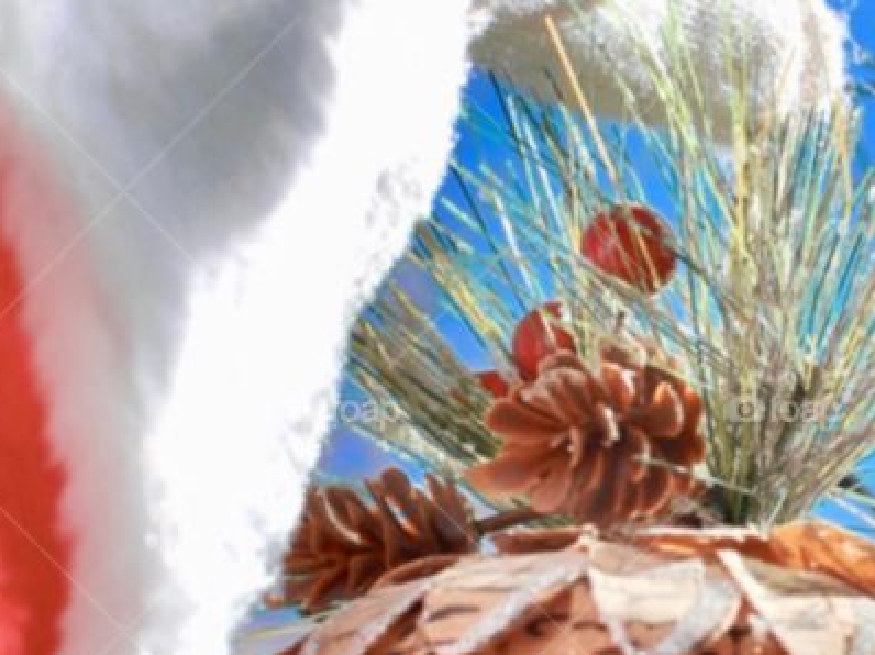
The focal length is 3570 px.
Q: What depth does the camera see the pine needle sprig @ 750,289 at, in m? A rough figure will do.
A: 0.43 m
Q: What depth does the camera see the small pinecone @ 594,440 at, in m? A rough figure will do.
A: 0.41 m
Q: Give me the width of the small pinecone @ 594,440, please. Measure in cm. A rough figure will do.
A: 3 cm
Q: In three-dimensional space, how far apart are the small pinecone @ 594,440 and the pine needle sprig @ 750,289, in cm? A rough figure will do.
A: 3 cm
